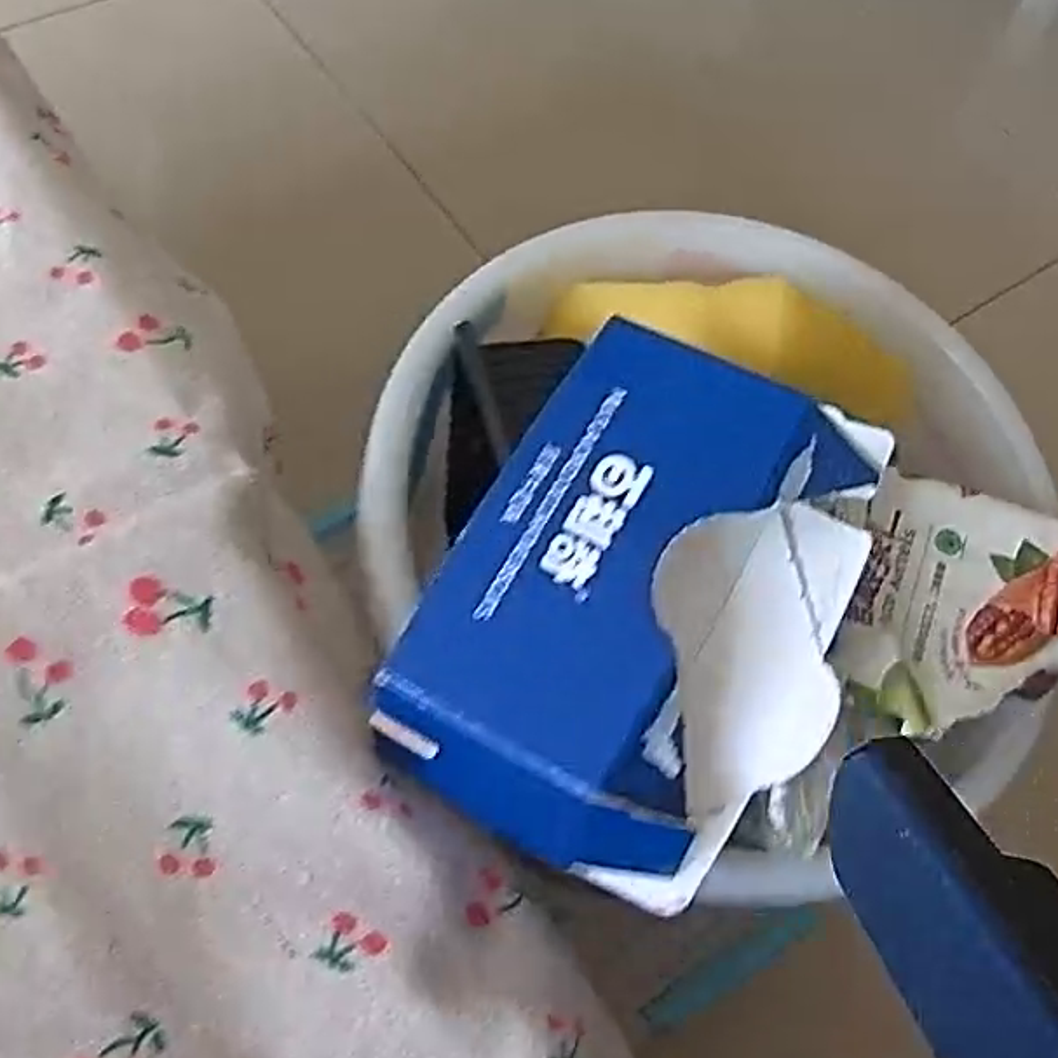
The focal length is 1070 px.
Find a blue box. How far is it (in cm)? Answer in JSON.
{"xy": [527, 680], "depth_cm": 18.9}
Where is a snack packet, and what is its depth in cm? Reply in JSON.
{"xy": [982, 602], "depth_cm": 22.1}
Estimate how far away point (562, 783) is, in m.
0.179
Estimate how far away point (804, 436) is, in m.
0.200
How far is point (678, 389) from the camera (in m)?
0.209
